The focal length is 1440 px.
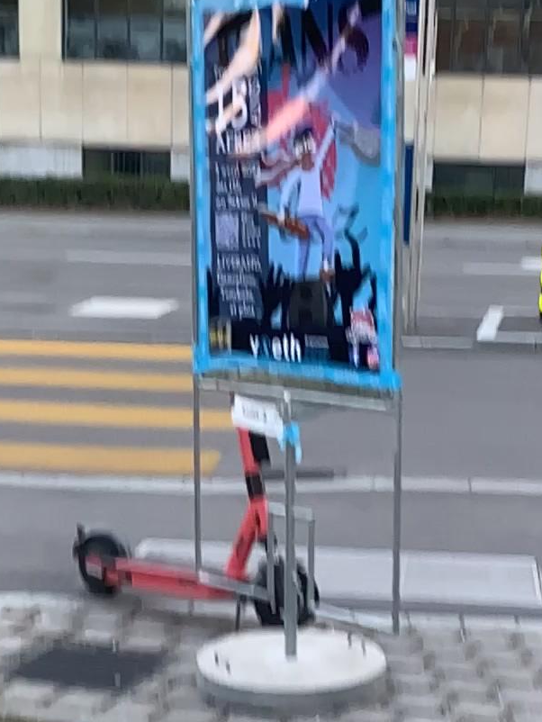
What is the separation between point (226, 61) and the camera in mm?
4689

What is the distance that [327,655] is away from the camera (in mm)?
4683

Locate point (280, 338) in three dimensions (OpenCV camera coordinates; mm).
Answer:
(31, -73, 4654)

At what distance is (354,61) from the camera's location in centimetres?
428

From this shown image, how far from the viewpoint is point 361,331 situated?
4.35 meters

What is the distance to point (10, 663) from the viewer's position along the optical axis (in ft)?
15.0

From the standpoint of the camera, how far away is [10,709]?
13.8 ft

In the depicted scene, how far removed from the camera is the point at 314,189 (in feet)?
14.6

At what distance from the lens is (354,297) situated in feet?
14.3

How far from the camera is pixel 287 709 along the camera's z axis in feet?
14.1
